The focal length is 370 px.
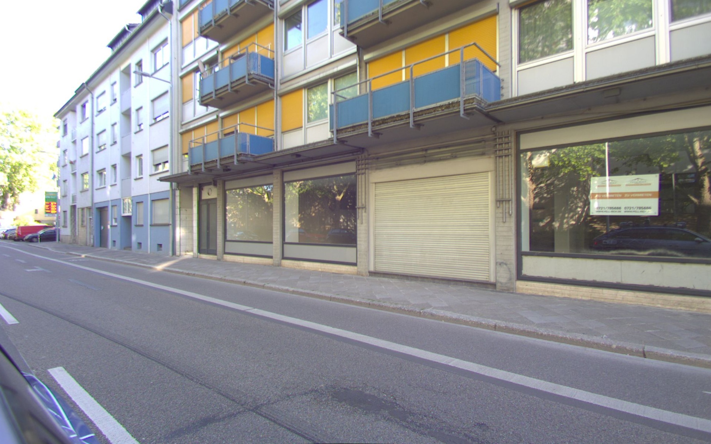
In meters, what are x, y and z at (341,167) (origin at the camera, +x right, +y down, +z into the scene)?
(-0.24, -1.58, 11.20)

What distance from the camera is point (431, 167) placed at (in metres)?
9.18

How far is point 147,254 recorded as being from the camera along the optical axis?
21.1 meters

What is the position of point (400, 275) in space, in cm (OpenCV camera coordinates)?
(134, 139, 969)

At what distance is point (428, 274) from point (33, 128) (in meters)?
96.4

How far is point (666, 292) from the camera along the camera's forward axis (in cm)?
625

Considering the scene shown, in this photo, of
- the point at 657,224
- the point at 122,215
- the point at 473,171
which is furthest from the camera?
the point at 122,215

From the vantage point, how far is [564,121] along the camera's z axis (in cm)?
728

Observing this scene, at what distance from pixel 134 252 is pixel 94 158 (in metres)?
11.2

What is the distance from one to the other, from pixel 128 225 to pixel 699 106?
92.4ft

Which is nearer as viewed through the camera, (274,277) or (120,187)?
(274,277)

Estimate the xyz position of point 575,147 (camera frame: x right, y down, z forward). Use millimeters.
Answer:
(4534, -1433, 7420)

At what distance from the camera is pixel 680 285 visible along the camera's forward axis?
6.13 m

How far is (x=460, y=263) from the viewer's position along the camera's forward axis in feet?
28.5

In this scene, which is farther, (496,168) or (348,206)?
(348,206)

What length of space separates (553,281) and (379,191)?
478 centimetres

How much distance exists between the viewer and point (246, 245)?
1467 centimetres

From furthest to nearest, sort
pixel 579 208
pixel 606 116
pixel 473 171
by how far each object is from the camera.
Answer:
1. pixel 579 208
2. pixel 473 171
3. pixel 606 116

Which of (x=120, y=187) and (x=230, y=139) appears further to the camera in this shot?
(x=120, y=187)

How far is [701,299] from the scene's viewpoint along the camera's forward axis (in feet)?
19.5

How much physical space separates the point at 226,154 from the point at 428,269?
7.98 meters

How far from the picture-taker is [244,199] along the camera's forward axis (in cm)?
1658

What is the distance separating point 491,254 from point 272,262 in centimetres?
803
